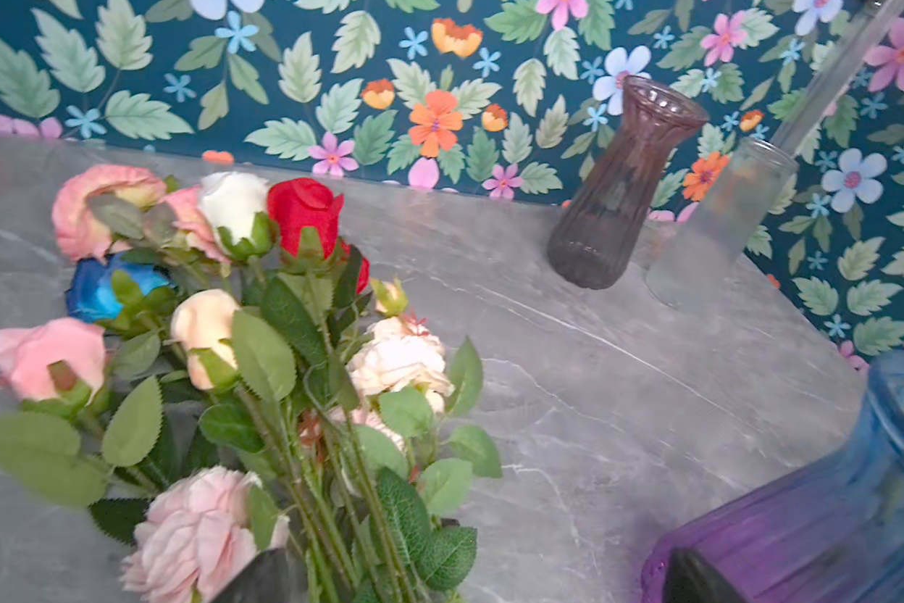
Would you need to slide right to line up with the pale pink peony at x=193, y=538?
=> no
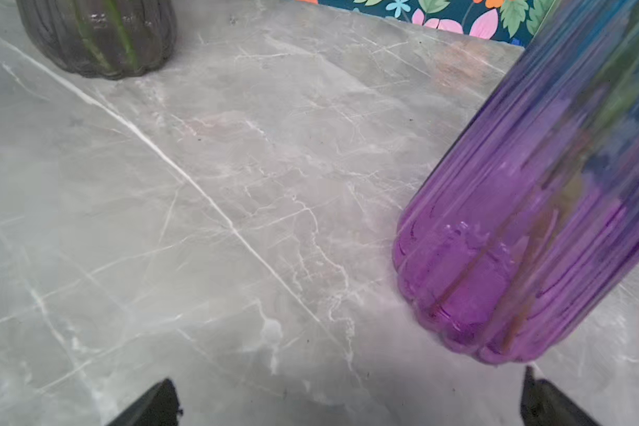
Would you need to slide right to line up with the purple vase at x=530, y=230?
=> yes
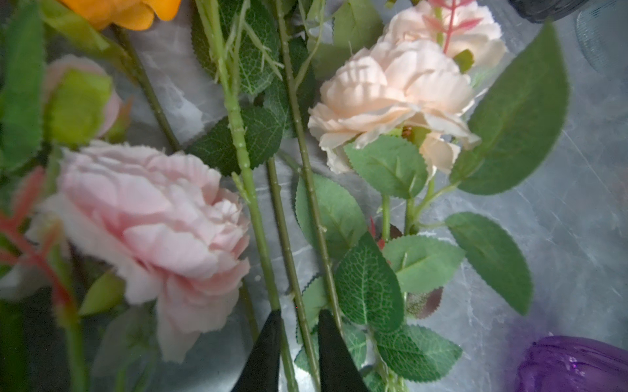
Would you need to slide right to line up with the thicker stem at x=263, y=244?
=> no
